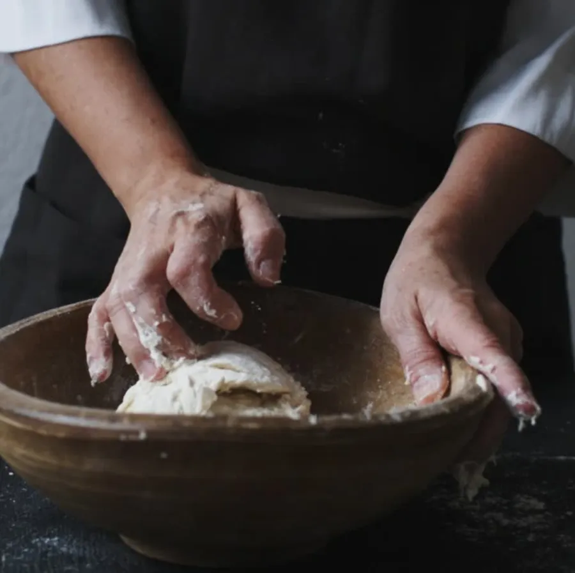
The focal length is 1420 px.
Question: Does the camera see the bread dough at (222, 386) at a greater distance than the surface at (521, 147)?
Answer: no

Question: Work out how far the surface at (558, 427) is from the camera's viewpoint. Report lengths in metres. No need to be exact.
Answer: 1.42

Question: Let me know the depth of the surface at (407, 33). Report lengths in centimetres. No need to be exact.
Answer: 142

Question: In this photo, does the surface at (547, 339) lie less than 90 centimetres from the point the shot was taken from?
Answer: no

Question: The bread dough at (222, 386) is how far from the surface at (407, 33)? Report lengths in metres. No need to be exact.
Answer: 0.44

